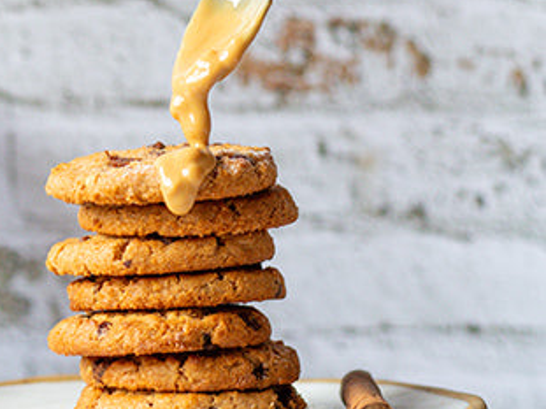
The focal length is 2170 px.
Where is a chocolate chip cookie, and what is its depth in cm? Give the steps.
Position in the image: (146, 176)
Opposite edges: (46, 183), (274, 169)
Apparent span = √((274 - 46)² + (183 - 169)²) = 228 px
Real span ≈ 6.6 cm
Distance from the camera = focal length · real span / apparent span = 2170 · 6.6 / 228 = 62.8 cm
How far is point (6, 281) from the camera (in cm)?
81.0
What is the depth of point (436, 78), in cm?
80.6
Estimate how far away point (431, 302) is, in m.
0.80
